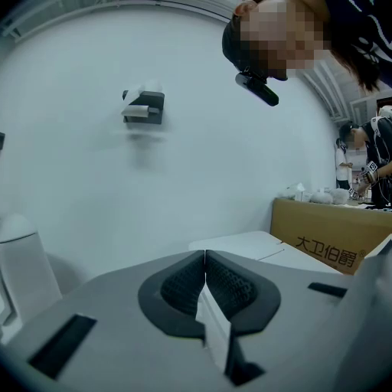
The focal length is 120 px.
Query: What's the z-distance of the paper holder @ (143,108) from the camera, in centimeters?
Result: About 36.5 cm.
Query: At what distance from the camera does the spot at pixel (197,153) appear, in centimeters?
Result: About 54.0 cm.
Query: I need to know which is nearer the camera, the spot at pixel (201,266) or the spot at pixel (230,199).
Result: The spot at pixel (201,266).
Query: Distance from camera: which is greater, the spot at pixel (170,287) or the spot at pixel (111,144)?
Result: The spot at pixel (111,144).
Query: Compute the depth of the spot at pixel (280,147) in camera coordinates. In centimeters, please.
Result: About 68.9 cm.
